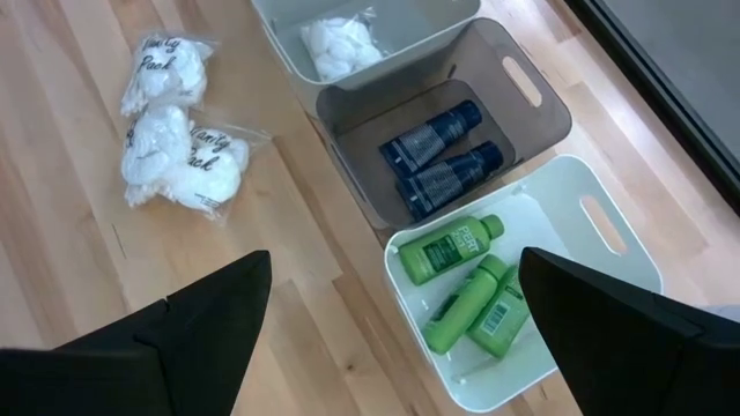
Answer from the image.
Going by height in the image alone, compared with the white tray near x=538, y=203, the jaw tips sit lower.
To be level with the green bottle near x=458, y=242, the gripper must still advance 0.209 m.
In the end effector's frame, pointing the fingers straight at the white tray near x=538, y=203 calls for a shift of 0.162 m to the right and 0.076 m down.
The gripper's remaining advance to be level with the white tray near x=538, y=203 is 0.264 m.
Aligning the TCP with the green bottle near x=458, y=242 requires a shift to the right.
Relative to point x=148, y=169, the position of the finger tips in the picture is lower.
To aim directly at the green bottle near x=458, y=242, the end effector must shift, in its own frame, down.
